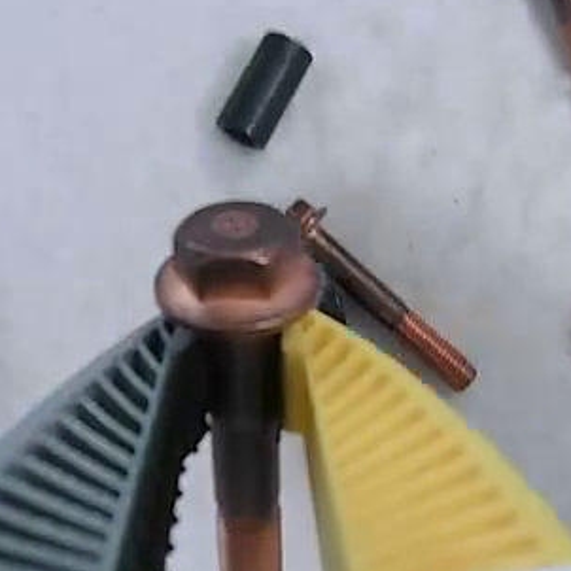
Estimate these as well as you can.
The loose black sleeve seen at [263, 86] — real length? 3.8 centimetres
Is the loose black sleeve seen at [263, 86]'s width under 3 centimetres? Yep
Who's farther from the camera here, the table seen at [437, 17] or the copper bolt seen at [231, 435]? The table
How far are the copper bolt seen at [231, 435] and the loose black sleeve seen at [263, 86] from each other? 16.6 centimetres
